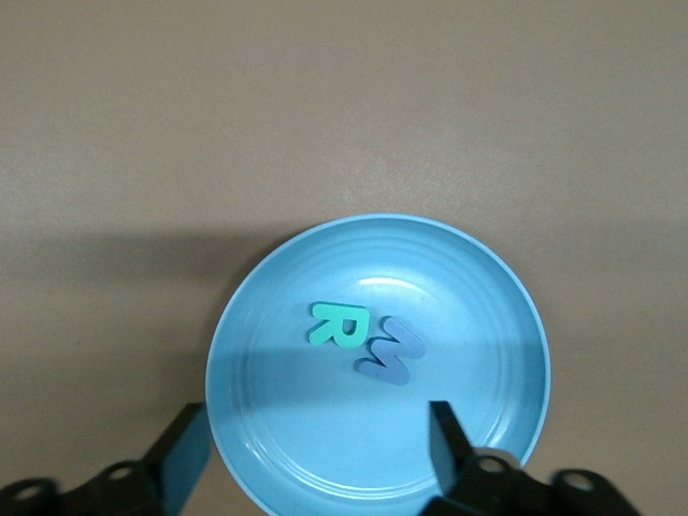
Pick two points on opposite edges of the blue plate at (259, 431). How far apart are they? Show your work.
Real size ≈ 19.5 cm
Edges: (208, 364), (549, 364)
Apparent size = 549 - 208 = 341 px
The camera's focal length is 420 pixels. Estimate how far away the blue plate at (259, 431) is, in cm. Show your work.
Depth = focal length · real size / apparent size = 420 · 19.5 / 341 = 24.0 cm
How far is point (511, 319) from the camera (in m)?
0.249
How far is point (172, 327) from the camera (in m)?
0.249
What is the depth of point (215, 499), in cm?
26.0
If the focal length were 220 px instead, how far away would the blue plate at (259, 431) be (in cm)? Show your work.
Depth = focal length · real size / apparent size = 220 · 19.5 / 341 = 12.6 cm
